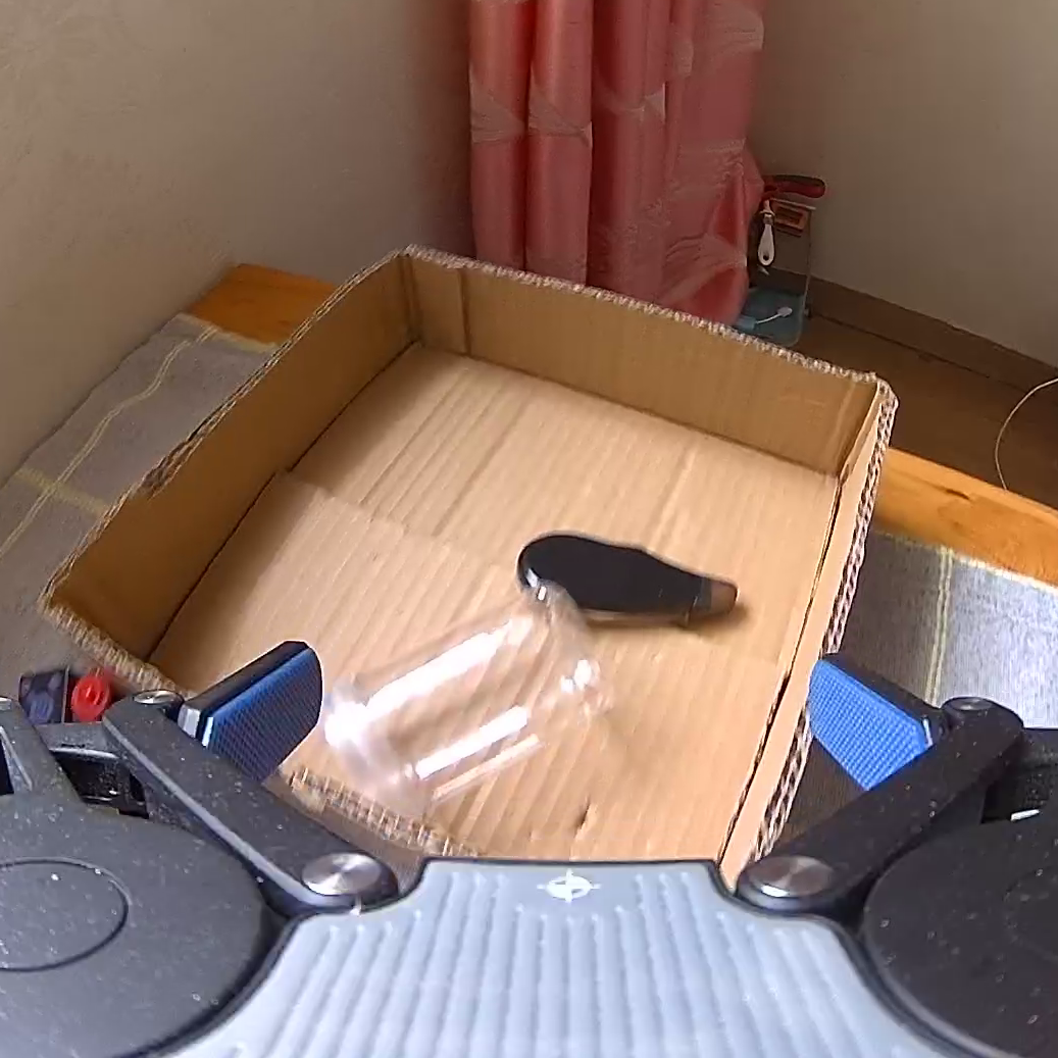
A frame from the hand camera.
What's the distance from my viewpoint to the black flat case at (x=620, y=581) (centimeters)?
About 29.4 cm
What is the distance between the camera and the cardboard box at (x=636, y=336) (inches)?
About 13.7 in
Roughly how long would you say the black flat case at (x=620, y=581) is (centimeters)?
About 8.7 cm
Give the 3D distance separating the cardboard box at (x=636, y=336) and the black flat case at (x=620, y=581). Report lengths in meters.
About 0.120 m
